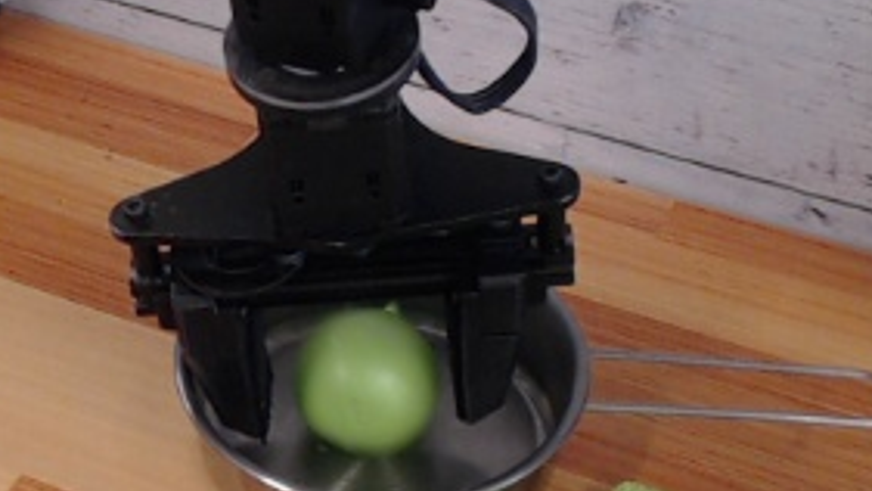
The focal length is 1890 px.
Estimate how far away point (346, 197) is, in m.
0.399
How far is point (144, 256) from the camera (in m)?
0.424
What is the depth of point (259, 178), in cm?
42.2
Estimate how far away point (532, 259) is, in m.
0.422
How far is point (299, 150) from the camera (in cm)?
38.8
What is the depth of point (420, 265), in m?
0.424
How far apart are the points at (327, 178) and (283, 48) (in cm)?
3.4
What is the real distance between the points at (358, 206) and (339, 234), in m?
0.009
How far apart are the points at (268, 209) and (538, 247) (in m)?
0.061
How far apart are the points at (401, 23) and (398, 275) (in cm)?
6.6
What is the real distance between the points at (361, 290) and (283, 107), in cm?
7.0
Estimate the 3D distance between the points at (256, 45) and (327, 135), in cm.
2.5
